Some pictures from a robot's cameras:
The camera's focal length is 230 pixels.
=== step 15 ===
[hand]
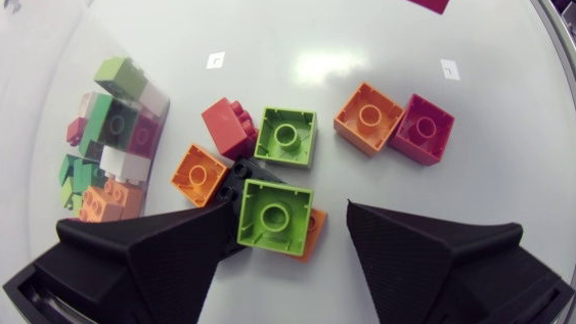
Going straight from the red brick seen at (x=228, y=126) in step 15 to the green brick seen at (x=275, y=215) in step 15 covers 5.8cm.
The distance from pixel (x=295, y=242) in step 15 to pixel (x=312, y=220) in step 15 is 2.1cm.
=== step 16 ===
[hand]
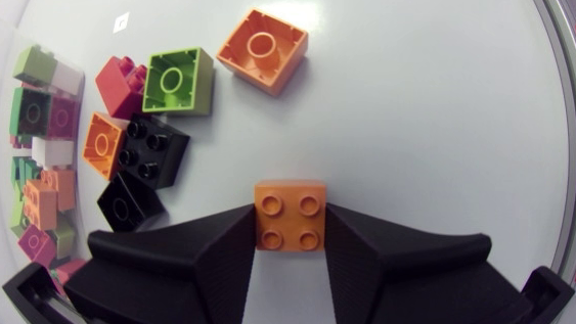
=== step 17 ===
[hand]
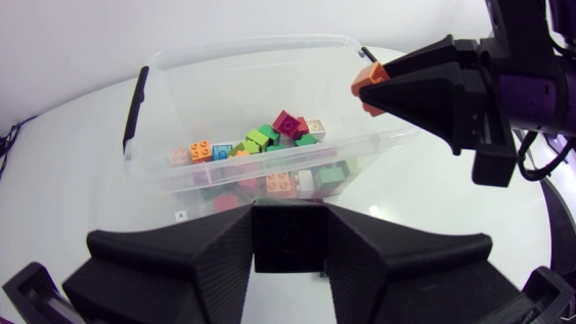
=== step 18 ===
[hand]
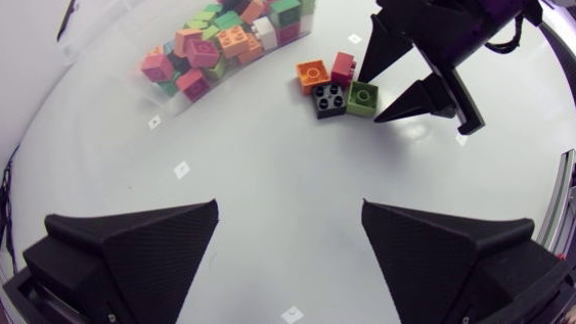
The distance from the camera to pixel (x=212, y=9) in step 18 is 15.6cm.
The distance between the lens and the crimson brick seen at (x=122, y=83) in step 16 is 9.2cm.
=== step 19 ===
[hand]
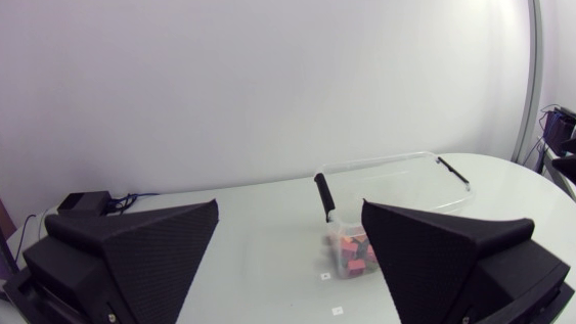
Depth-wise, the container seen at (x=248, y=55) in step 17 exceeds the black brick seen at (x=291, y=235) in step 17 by 16.6cm.
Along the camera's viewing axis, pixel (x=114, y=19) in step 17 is 32.0cm out.
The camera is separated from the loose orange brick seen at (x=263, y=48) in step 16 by 10.3cm.
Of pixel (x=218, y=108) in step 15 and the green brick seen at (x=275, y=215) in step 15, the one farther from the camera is pixel (x=218, y=108) in step 15.
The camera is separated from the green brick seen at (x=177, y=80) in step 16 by 10.7cm.
